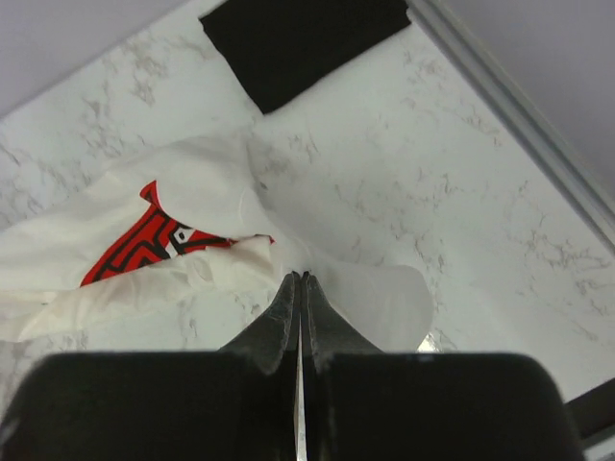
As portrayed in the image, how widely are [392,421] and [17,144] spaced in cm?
72.6

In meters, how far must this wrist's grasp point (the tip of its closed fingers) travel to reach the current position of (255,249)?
0.27

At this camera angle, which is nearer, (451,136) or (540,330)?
(540,330)

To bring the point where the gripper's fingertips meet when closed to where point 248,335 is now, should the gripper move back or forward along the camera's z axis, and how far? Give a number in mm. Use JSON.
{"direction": "back", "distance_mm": 61}

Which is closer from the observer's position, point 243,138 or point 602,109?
point 602,109

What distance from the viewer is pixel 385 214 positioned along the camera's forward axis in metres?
0.43

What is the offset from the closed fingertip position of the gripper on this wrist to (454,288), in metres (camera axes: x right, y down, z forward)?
(0.159, 0.040, 0.249)

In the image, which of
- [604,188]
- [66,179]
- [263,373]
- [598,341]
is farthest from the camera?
[66,179]

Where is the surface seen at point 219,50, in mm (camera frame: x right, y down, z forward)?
(-122, -257, 529)

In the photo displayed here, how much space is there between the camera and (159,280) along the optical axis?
1.511 ft

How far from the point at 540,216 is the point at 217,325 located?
1.241 feet

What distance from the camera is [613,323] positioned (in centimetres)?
36.0

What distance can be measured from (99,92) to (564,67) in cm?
61.5

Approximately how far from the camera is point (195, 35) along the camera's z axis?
557mm

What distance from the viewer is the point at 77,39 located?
1.810ft

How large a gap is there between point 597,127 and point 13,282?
681 mm

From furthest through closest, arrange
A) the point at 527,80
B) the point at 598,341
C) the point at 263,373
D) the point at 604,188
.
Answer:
the point at 527,80 → the point at 604,188 → the point at 598,341 → the point at 263,373

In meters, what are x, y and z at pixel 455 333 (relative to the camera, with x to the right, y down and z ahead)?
(0.154, 0.106, 0.387)

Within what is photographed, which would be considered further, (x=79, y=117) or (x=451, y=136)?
(x=79, y=117)

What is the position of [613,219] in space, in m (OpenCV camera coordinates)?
(0.326, -0.013, 0.393)

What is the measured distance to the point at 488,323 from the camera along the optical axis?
0.38 m

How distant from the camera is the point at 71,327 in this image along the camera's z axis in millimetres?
465

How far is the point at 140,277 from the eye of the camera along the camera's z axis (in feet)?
1.52

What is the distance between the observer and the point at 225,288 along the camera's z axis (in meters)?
0.44

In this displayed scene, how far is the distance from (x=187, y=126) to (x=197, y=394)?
53.5 centimetres

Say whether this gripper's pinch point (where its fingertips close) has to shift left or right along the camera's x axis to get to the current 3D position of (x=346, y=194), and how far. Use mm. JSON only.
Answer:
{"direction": "right", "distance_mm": 50}

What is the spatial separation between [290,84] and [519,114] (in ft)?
0.92
